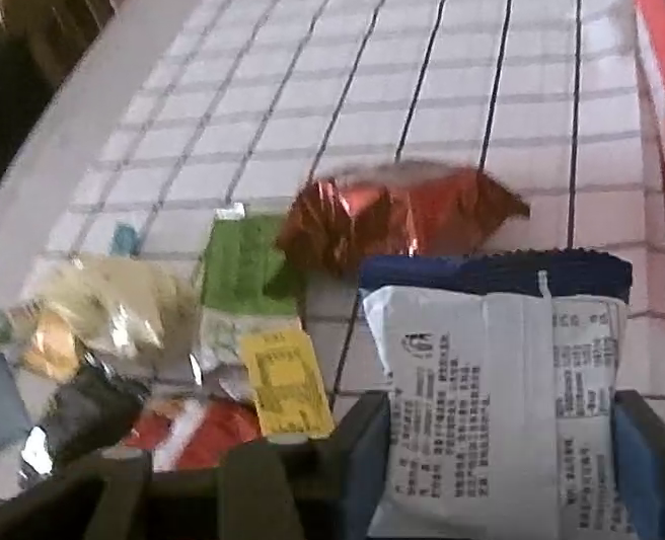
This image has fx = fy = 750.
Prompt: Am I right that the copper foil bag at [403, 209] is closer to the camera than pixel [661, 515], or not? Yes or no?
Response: no

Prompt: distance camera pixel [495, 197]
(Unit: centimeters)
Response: 32.3

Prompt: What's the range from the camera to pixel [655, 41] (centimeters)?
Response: 31.2

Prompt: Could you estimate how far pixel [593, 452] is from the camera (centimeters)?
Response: 12.9

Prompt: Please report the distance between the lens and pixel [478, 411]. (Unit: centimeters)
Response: 13.8

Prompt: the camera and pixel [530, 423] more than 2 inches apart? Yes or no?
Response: yes

